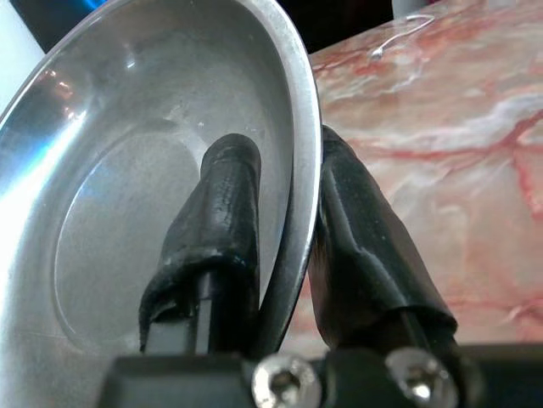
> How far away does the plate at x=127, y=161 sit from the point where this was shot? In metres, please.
The plate at x=127, y=161 appears at a camera distance of 0.165 metres.
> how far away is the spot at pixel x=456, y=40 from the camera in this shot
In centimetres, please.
The spot at pixel x=456, y=40 sits 50.4 centimetres from the camera.
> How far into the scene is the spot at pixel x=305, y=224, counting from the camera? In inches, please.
From the lens, the spot at pixel x=305, y=224 is about 2.6 inches away.
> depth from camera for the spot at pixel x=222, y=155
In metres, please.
The spot at pixel x=222, y=155 lies at roughly 0.080 metres from the camera.
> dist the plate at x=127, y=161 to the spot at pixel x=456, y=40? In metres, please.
The straight-line distance between the plate at x=127, y=161 and the spot at pixel x=456, y=40 is 0.525 metres.
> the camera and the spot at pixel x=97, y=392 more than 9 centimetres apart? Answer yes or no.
yes
